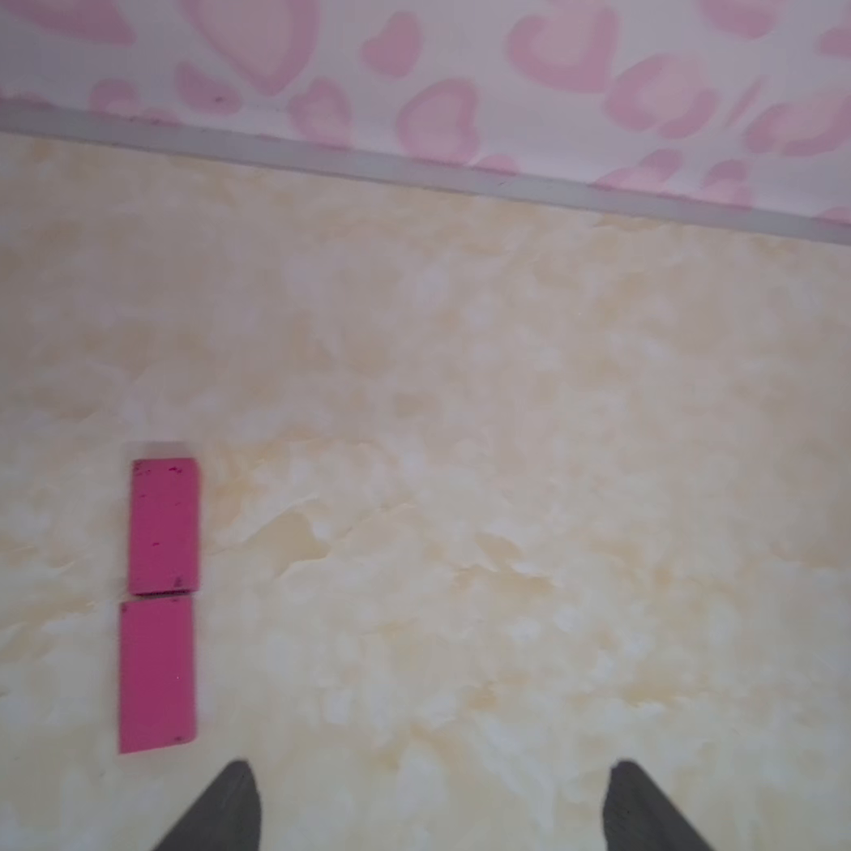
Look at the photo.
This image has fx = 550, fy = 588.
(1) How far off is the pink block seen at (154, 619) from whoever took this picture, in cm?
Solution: Close to 24.6 cm.
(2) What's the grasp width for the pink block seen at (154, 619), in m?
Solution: That'd be about 0.031 m.
